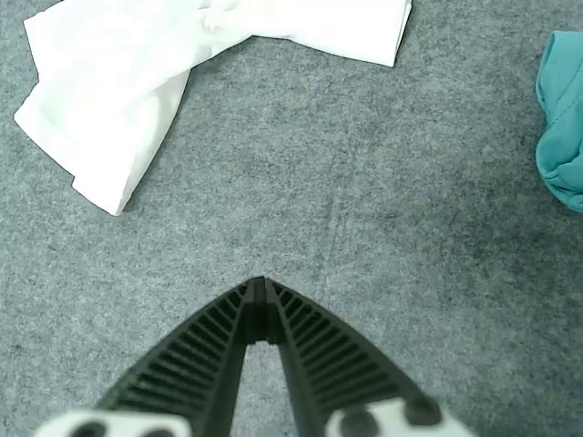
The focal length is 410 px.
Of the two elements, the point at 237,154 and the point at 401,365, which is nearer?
the point at 401,365

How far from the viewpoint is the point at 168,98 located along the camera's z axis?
0.31 meters

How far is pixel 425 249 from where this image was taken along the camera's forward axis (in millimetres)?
276

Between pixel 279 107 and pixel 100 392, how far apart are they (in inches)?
9.90

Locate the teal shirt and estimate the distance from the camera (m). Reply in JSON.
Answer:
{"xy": [562, 127], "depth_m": 0.245}

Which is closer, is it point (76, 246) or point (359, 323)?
point (359, 323)

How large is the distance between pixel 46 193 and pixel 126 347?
0.15 meters

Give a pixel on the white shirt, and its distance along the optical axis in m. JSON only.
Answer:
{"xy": [127, 73], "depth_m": 0.301}

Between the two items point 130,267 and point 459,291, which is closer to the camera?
point 459,291

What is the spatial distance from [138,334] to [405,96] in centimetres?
26.2

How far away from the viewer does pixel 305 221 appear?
29.5cm

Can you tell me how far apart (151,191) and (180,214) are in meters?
0.03

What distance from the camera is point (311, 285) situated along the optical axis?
0.944ft

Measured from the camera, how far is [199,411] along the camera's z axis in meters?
0.08

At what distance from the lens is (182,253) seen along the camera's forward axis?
1.018 ft

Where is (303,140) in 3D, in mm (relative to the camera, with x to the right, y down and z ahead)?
(10, -58, 305)

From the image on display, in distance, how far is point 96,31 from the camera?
0.33 meters

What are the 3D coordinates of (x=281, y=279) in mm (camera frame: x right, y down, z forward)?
(-6, 43, 292)

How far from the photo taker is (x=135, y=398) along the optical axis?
0.272 ft
